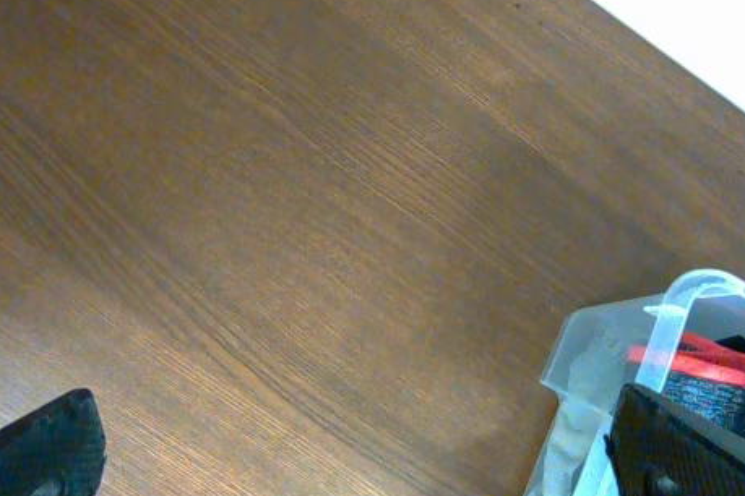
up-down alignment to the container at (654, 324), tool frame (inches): down 3.7
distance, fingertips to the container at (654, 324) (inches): 9.4
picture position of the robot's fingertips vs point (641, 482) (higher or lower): higher
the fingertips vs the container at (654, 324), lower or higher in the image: lower
